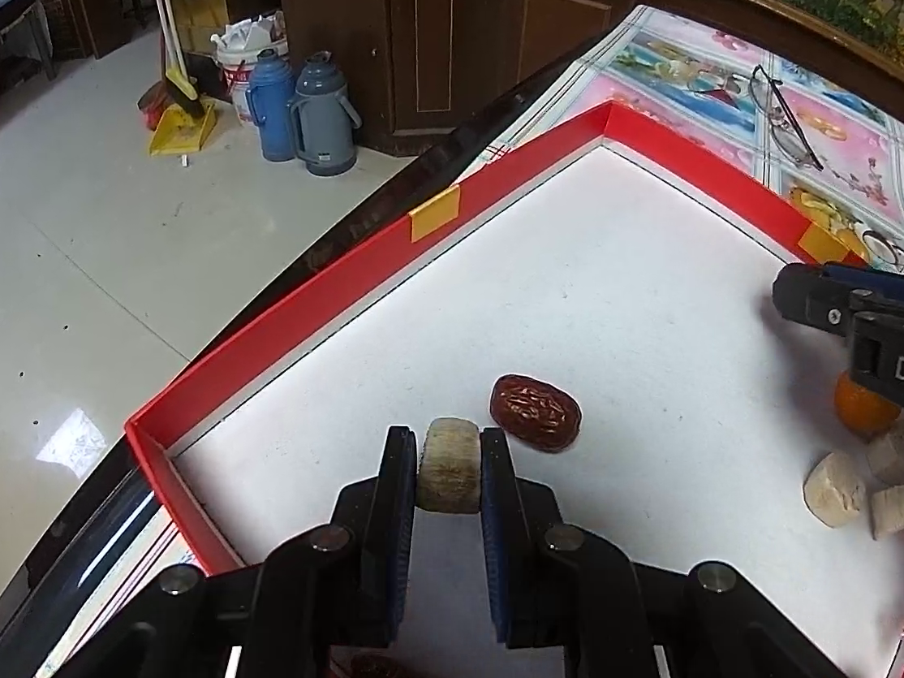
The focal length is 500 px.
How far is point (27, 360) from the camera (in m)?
1.019
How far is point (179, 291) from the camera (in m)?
1.178
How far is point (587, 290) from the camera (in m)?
0.184
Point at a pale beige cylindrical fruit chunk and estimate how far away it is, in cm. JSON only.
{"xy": [448, 476], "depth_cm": 10.9}
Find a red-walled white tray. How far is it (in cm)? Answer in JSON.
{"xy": [325, 302], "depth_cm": 15.4}
